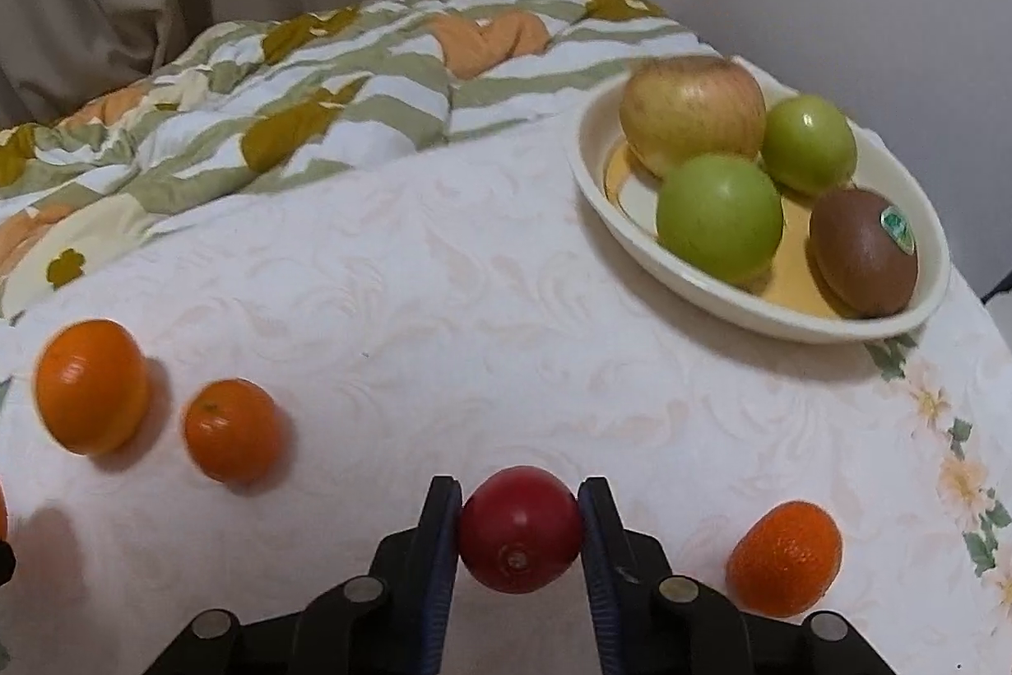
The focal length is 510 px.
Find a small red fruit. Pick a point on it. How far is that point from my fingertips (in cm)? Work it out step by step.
Where the fingertips would meet: pixel (519, 506), depth ≈ 12.9 cm
Small red fruit: pixel (521, 527), depth ≈ 10.0 cm
Ahead = object depth − fingertip depth = 10.0 − 12.9 = -2.9 cm
Right of the fingertips ≈ 0.0 cm
Down from the fingertips ≈ -0.4 cm
Straight-line distance = √(ahead² + right² + down²) = √((-2.9)² + 0.0² + (-0.4)²) = 2.9 cm
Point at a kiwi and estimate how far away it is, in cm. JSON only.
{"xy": [859, 237], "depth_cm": 16.6}
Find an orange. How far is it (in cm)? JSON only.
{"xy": [782, 568], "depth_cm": 11.8}
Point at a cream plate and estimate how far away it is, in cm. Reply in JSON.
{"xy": [594, 129], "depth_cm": 23.0}
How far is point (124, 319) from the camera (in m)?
0.209
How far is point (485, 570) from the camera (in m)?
0.101
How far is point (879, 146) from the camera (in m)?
0.217
